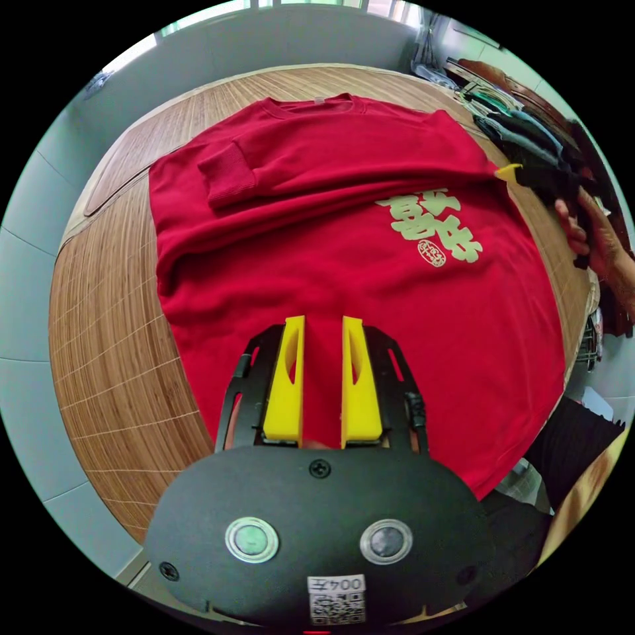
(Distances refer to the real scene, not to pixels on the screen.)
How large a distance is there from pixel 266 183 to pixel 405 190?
0.17 meters

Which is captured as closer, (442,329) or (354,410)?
(354,410)

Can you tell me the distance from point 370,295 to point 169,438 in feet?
0.93

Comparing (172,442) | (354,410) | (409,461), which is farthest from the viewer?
(172,442)

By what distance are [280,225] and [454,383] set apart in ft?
0.84

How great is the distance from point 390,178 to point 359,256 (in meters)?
0.12

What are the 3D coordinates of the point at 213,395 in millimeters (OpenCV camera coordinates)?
(-101, 70, 155)

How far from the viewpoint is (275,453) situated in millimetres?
49

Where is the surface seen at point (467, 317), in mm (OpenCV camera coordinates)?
(173, -7, 177)

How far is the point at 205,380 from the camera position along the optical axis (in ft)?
0.51

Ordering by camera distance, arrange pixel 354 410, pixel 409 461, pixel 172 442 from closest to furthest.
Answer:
1. pixel 409 461
2. pixel 354 410
3. pixel 172 442

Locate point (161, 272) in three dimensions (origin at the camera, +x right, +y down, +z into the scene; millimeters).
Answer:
(-165, -54, 149)

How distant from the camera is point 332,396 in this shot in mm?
163

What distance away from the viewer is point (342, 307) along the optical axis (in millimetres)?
174

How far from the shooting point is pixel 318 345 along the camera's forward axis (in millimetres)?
169

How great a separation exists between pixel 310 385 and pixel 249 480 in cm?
12.4

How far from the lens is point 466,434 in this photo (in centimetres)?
16.1

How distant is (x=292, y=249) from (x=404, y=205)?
0.15 metres

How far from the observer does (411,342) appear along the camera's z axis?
6.75 inches

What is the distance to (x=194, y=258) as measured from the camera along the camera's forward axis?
0.17m

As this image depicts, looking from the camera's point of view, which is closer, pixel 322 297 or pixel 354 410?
pixel 354 410

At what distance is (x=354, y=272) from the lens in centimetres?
17.8

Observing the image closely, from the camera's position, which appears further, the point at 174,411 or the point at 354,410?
the point at 174,411
